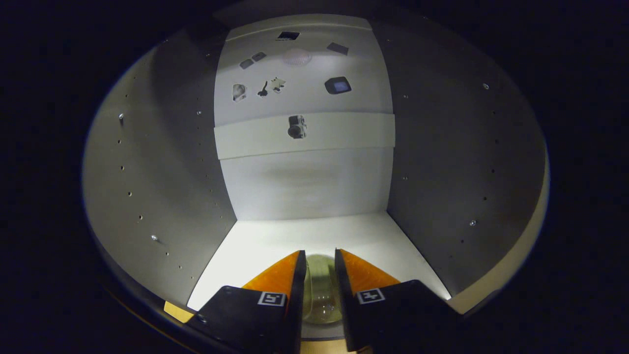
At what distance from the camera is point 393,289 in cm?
6.6

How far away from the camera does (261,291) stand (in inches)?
2.71

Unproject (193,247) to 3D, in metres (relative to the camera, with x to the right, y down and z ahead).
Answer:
(-0.196, 0.115, 0.178)

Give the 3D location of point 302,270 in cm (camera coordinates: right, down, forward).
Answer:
(-1.1, 7.6, 10.6)

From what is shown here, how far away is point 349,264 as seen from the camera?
11.1 cm

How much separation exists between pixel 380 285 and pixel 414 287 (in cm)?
2.4

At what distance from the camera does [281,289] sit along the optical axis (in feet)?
0.258

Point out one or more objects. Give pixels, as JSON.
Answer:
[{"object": "white cabinet floor", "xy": [275, 236]}, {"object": "back wall", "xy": [305, 187]}, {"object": "open cabinet", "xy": [162, 162]}]

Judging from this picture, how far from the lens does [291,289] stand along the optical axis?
7.9 cm

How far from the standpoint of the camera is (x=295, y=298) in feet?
0.229

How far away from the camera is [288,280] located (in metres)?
0.091

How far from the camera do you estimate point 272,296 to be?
0.065 metres
